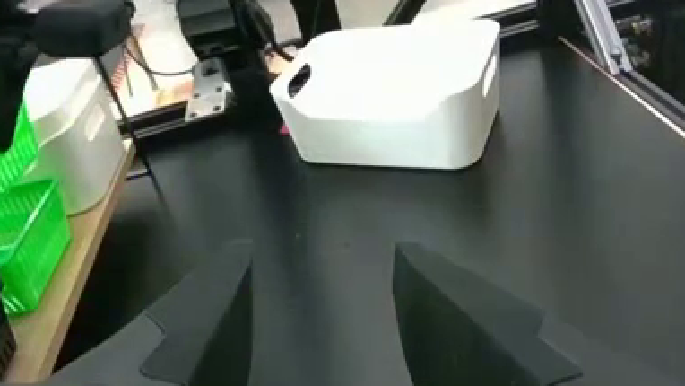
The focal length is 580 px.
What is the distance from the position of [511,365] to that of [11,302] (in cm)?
42.3

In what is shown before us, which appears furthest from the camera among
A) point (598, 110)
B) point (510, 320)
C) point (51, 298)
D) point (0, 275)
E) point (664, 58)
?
point (664, 58)

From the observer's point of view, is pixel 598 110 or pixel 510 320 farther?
pixel 598 110

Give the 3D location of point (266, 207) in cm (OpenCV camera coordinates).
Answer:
(-7.2, 1.3, 53.4)

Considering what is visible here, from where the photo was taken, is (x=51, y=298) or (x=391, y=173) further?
(x=391, y=173)

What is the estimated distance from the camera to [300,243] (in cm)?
48.5

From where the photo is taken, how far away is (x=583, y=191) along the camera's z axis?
1.536 ft

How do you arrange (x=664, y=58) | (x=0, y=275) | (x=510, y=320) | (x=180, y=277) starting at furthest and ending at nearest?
(x=664, y=58), (x=180, y=277), (x=0, y=275), (x=510, y=320)

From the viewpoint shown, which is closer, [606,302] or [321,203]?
[606,302]

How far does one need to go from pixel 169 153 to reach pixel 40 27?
35.6 centimetres

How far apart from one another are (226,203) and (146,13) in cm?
62.2

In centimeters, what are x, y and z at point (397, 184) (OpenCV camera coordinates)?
(4.6, -0.9, 52.1)

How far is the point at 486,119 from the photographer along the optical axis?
1.722ft

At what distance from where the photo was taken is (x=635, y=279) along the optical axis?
1.296 feet

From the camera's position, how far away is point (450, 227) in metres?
0.466

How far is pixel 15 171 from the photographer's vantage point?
41.3cm

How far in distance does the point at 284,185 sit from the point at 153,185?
6.16 inches

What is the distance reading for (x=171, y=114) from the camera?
697mm

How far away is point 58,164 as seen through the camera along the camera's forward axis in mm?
475

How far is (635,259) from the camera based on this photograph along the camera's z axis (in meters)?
0.408

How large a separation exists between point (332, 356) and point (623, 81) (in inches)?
15.36

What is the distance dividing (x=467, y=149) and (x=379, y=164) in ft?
0.259

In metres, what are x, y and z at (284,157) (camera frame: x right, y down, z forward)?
(-0.061, -0.037, 0.594)
